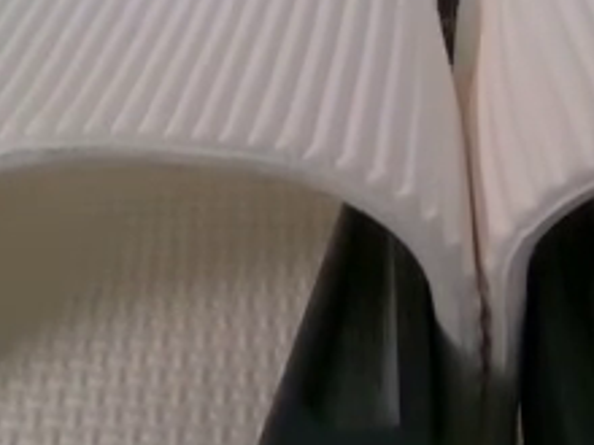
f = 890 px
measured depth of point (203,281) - 160 millimetres
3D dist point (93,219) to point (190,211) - 17 millimetres
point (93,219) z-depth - 166 millimetres
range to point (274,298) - 154 millimetres
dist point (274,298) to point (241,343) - 10 millimetres
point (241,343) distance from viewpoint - 151 millimetres
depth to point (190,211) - 166 millimetres
